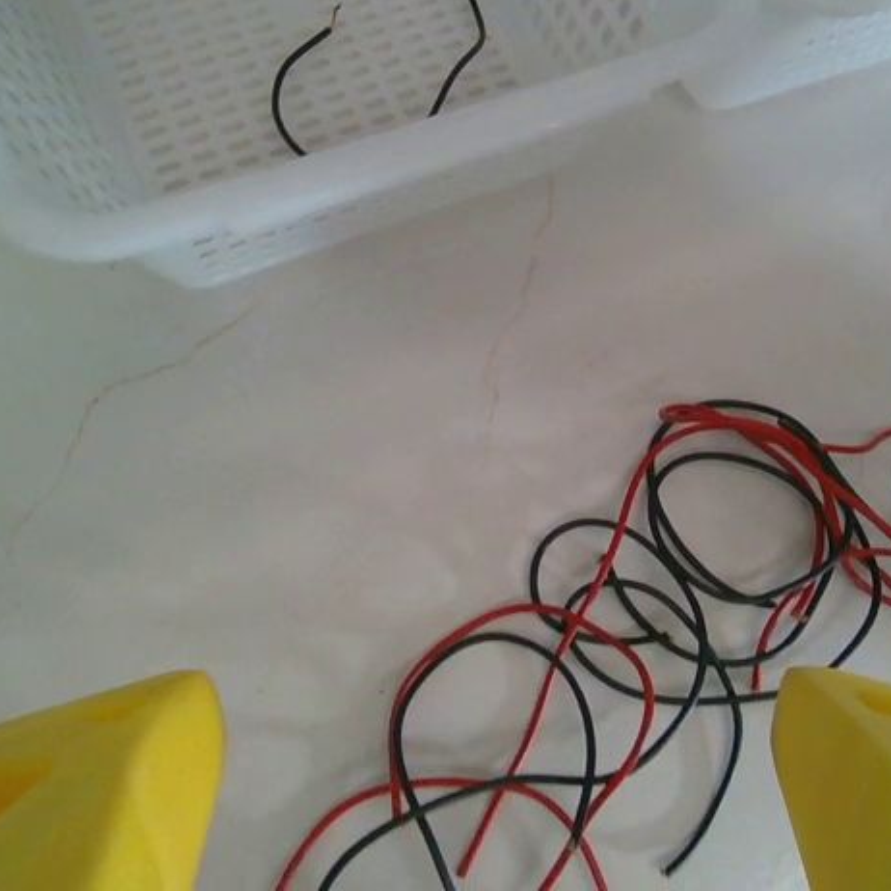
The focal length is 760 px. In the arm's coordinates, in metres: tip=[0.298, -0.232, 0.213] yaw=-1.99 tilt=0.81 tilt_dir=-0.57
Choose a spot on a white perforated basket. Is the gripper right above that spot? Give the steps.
White perforated basket: pixel (95, 95)
Spot straight below the gripper: (415, 704)
Error right in the image ≈ -0.141 m
Error up in the image ≈ 0.238 m
Image right, in the arm's axes = (cos(yaw), sin(yaw)) = (cos(-1.99), sin(-1.99)) = (-0.407, -0.913)
Image up, in the arm's axes = (-sin(yaw), cos(yaw)) = (0.913, -0.407)
Move = error right × image right + error up × image up = -0.141 × (-0.407, -0.913) + 0.238 × (0.913, -0.407) = (0.275, 0.032) m
Target = tip + move = (0.298, -0.232) + (0.275, 0.032) = (0.573, -0.200) m
Distance to move = √(0.275² + 0.032²) = 0.277 m
Lined up (within 0.02 m)? 0.277 ≥ 0.02, so no
